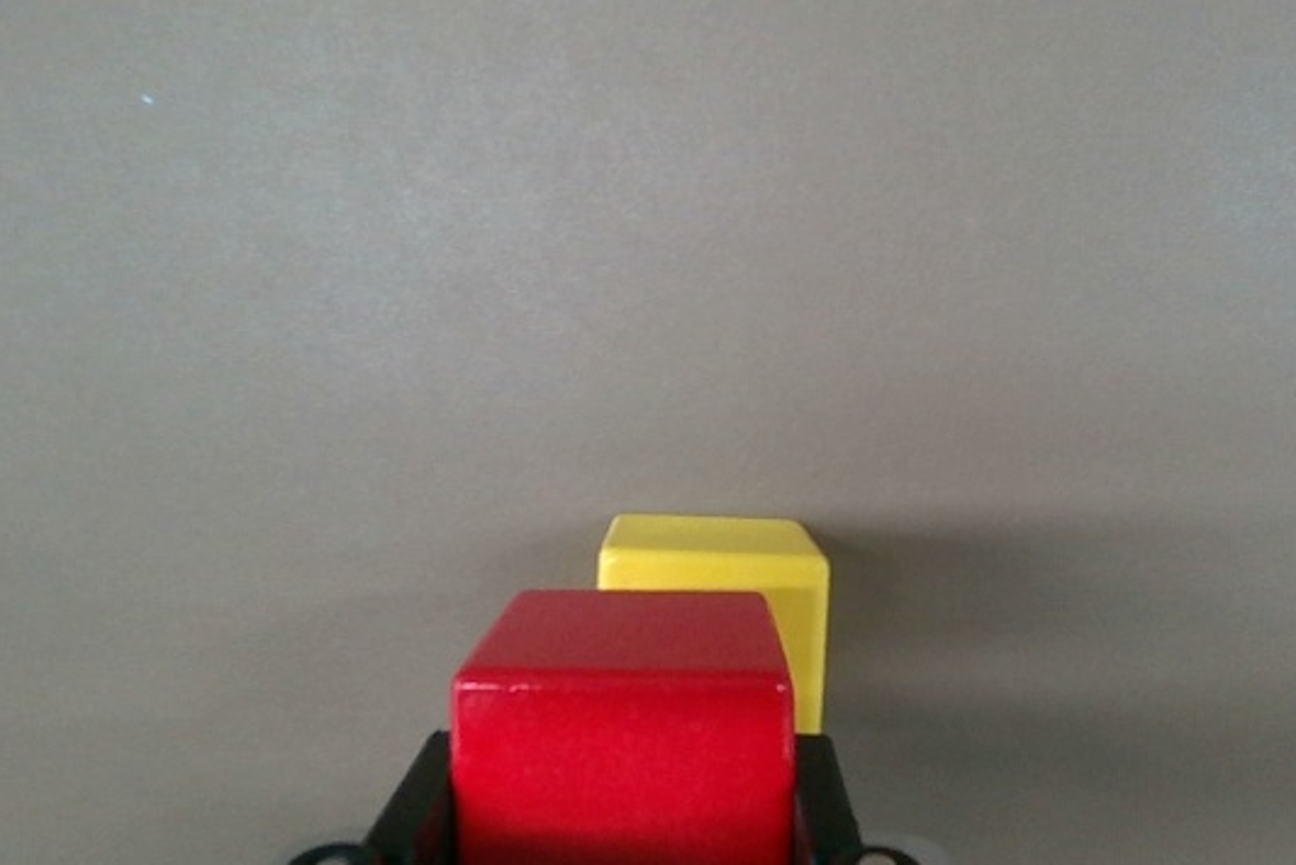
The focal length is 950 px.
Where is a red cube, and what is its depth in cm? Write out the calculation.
Location: (622, 788)
Edges: (454, 791), (795, 791)
Span in pixels = 795 - 454 = 341 px
Physical span: about 5.0 cm
Distance from the camera = focal length * physical span / span in pixels = 950 * 5.0 / 341 = 13.9 cm
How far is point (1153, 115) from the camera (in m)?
0.243
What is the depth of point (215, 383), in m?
0.245
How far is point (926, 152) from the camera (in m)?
0.243
